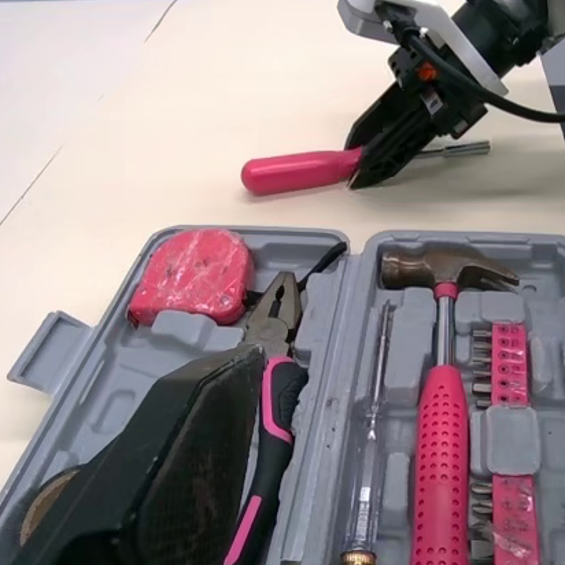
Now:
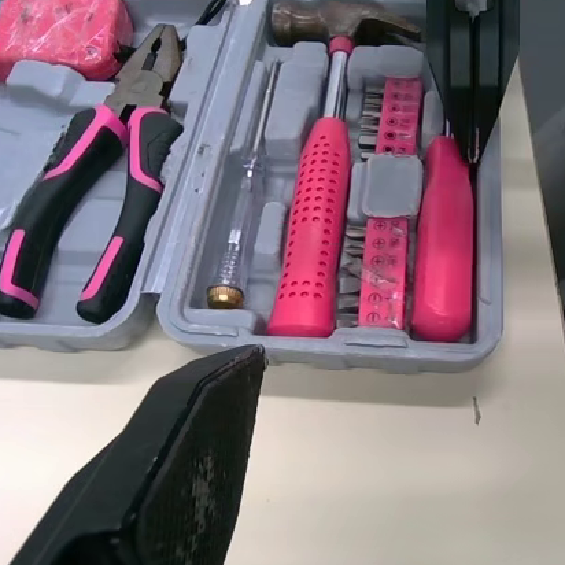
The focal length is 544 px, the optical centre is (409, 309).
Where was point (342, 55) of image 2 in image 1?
[448, 300]
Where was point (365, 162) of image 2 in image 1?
[482, 412]
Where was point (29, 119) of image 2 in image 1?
[166, 363]
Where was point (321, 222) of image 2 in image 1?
[449, 480]
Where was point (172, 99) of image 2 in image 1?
[296, 346]
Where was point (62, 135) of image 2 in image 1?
hidden
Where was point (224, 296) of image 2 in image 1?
[359, 563]
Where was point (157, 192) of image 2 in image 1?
[288, 445]
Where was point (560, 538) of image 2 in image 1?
out of view
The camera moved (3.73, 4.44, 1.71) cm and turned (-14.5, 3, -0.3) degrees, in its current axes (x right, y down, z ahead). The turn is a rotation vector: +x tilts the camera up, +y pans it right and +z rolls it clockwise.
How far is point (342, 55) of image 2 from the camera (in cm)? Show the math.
In image 1: (448, 300)
Lens distortion: small
Without the rotation = (448, 300) rotated by (14.5, -3, 0.3) degrees = (421, 159)
Disparity in y = 159 - 55 = 104 px
Pixels from centre = 159 - 309 = -150 px
Depth = (focal length * move down - pixels from centre * move ahead) / disparity = (544 * 4.44 - (-150) * 1.71) / 104 = (2415.36 - (-256.5)) / 104 = 2671.86 / 104 = 25.7 cm
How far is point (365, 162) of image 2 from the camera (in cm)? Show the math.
In image 1: (482, 412)
Lens distortion: small
Without the rotation = (482, 412) rotated by (14.5, -3, 0.3) degrees = (452, 273)
Disparity in y = 273 - 162 = 111 px
Pixels from centre = 273 - 309 = -36 px
Depth = (focal length * move down - pixels from centre * move ahead) / disparity = (544 * 4.44 - (-36) * 1.71) / 111 = (2415.36 - (-61.56)) / 111 = 2476.92 / 111 = 22.3 cm
